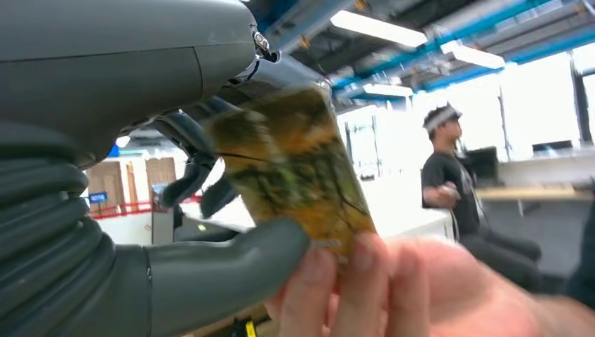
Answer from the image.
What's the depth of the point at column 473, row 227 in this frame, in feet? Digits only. 5.6
